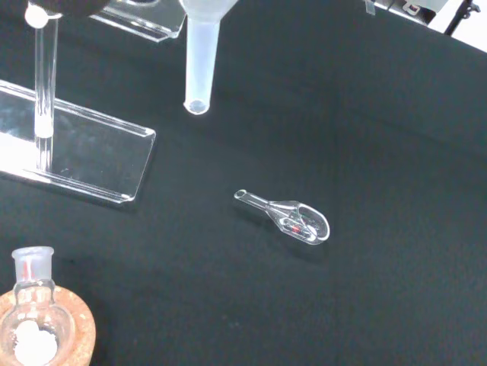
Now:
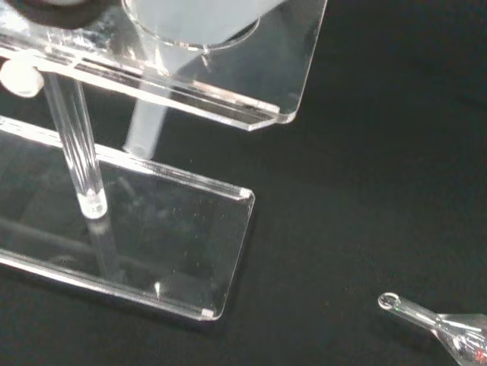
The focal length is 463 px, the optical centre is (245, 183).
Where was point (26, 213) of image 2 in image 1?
out of view
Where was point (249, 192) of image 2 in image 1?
[152, 131]
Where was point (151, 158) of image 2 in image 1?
[83, 106]
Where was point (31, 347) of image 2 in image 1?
[3, 209]
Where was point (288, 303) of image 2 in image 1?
[178, 195]
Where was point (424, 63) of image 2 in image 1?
[272, 66]
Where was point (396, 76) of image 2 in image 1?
[253, 72]
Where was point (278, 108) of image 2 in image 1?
[170, 30]
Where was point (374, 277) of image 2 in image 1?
[233, 185]
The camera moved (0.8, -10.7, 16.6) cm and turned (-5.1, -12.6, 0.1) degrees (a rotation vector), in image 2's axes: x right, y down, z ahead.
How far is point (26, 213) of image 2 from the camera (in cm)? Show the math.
In image 1: out of view, so can't triangulate
Depth by eye ≈ 30.1 cm
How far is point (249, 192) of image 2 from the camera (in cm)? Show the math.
In image 1: (152, 131)
Lens distortion: small
With the camera's turn undone = (152, 131) rotated by (5.1, 12.6, -0.1) degrees = (254, 90)
Disparity in y = 90 - 192 = -102 px
Pixels from centre = 90 - 183 = -93 px
Depth = (focal length * move down - pixels from centre * move ahead) / disparity = (463 * (-10.7) - (-93) * 16.6) / (-102) = (-4954.1 - (-1543.8)) / (-102) = -3410.3 / (-102) = 33.4 cm
